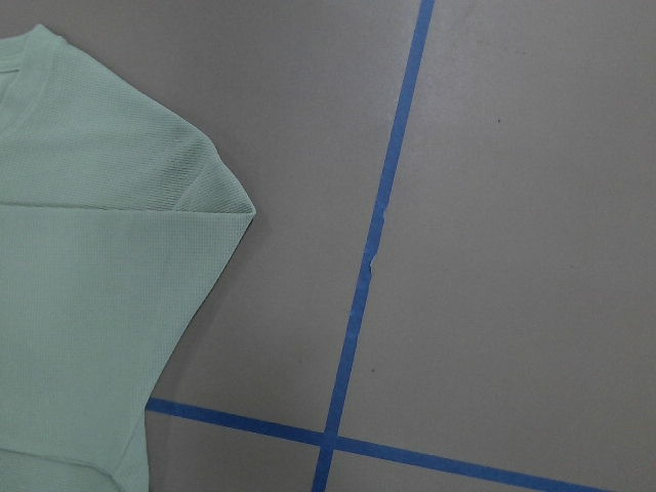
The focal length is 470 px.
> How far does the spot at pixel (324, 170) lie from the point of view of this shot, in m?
0.361 m
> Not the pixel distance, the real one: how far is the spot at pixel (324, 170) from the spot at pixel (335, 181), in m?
0.012 m
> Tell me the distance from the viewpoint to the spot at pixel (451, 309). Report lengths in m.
0.357 m
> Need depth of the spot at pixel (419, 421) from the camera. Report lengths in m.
0.350 m
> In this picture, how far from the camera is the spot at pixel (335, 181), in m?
0.360 m
